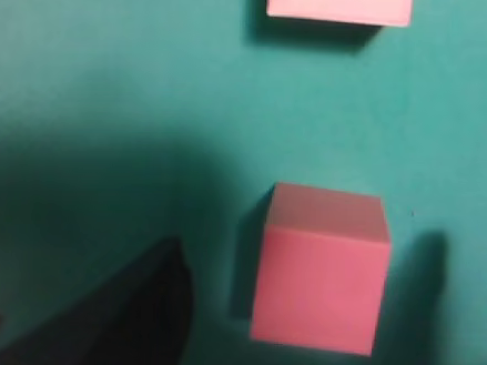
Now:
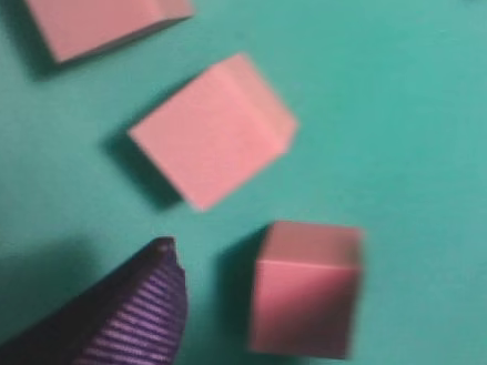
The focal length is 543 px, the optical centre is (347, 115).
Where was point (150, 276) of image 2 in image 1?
on the gripper
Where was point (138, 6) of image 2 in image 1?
out of view
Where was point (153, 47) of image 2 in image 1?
out of view
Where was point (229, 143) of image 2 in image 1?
out of view
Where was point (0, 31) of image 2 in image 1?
out of view
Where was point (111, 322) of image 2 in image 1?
on the gripper
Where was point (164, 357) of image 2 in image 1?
on the gripper
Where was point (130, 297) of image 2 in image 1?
on the gripper
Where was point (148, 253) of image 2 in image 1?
on the gripper
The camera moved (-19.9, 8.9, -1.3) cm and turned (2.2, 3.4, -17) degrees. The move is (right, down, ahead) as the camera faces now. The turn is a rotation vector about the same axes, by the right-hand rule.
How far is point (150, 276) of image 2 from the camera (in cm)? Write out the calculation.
Same point in image 1: it moves with the camera, so can't triangulate
Estimated depth ≈ 9.6 cm
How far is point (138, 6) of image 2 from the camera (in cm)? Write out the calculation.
Same point in image 1: out of view, so can't triangulate
Estimated depth ≈ 14.3 cm
